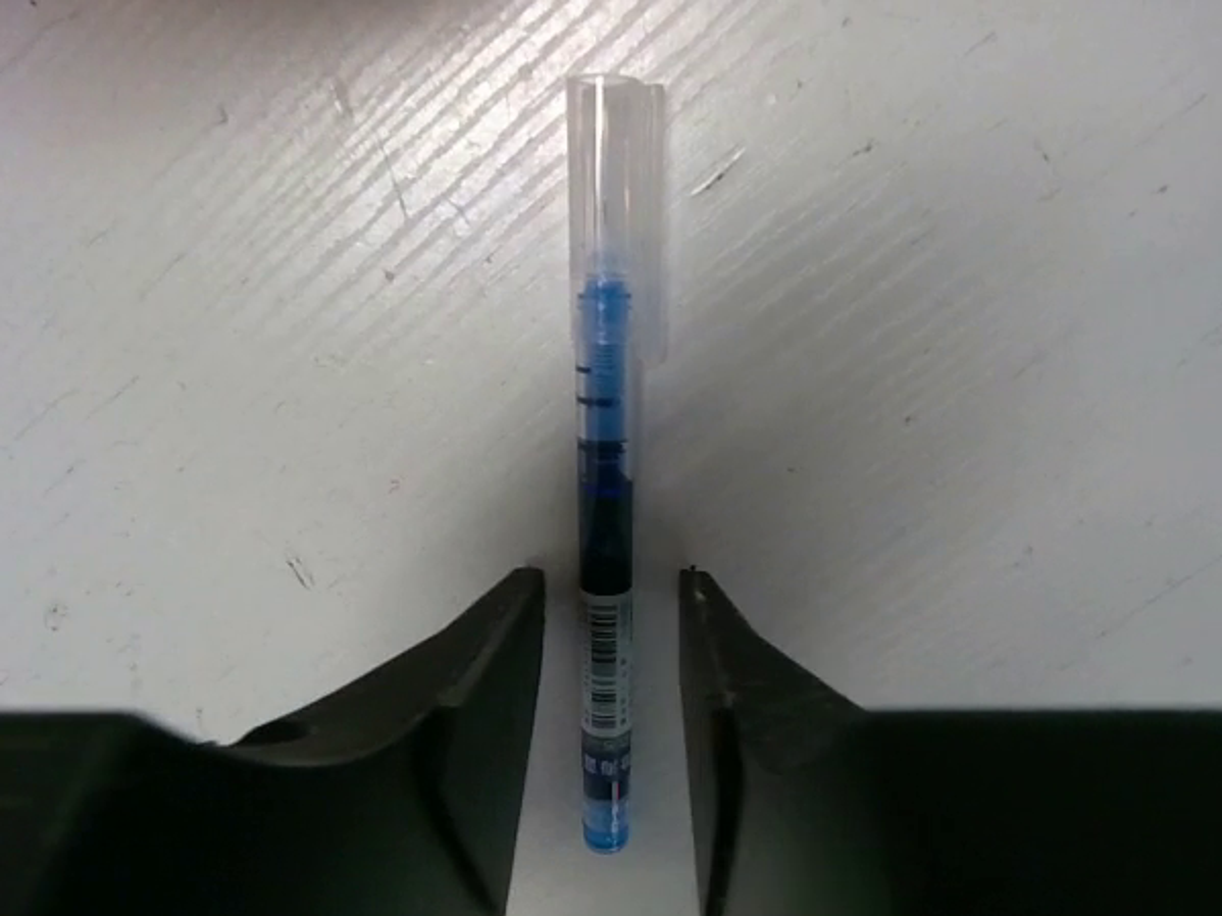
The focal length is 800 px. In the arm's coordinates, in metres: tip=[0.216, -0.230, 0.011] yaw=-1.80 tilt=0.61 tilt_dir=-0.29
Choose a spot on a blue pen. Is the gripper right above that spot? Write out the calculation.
Blue pen: at (615, 113)
Where the gripper would land: (608, 587)
Error right in the image ≈ 0.001 m
Error up in the image ≈ 0.081 m
Image right, in the arm's axes = (cos(yaw), sin(yaw)) = (cos(-1.80), sin(-1.80)) = (-0.227, -0.974)
Image up, in the arm's axes = (-sin(yaw), cos(yaw)) = (0.974, -0.227)
Move = error right * image right + error up * image up = 0.001 * (-0.227, -0.974) + 0.081 * (0.974, -0.227) = (0.079, -0.019) m
Target = tip + move = (0.216, -0.230) + (0.079, -0.019) = (0.295, -0.249) m
Length of the move = sqrt(0.079^2 + (-0.019)^2) = 0.081 m
Lined up (within 0.02 m)? 0.081 >= 0.02, so no
